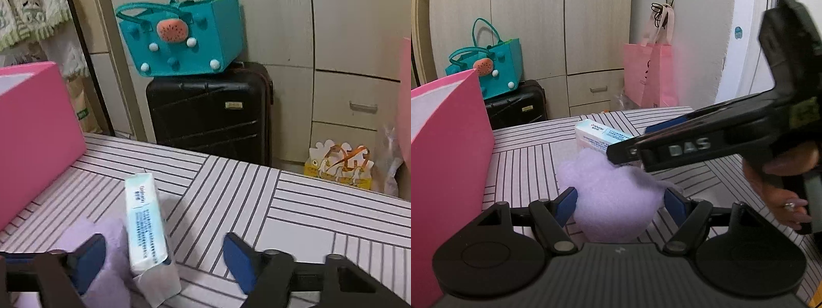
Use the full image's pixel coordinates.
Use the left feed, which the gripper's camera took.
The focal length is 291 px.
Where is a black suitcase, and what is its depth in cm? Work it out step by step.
Pixel: (206, 115)
Edges: (149, 110), (271, 114)
Size in the image = √((271 - 149)² + (114 - 110)²) = 122 px
Actual size ≈ 35.4 cm
Distance from the camera = focal length · actual size / size in the image = 291 · 35.4 / 122 = 84.4 cm
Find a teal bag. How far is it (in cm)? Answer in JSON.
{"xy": [183, 34], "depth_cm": 67.8}
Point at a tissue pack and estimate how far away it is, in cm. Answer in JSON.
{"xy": [146, 216], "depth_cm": 16.2}
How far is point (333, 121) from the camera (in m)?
0.817
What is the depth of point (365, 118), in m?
0.749
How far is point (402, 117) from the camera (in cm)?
49.8
